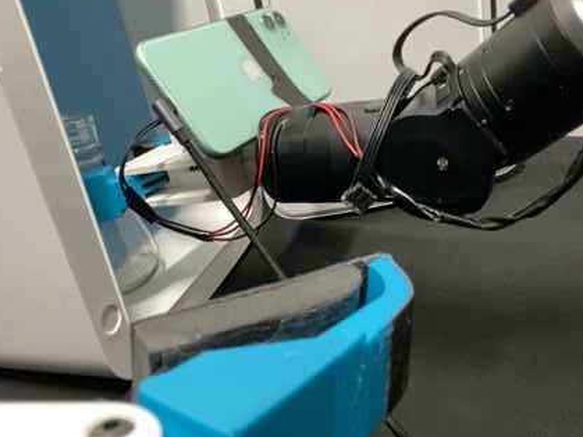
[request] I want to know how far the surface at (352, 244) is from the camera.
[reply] about 21.6 in
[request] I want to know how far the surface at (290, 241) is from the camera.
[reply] about 22.7 in
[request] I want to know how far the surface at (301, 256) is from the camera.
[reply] about 21.5 in
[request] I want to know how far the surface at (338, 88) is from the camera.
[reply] about 22.2 in
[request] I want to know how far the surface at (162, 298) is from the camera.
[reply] about 18.5 in
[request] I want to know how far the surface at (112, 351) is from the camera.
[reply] about 15.5 in
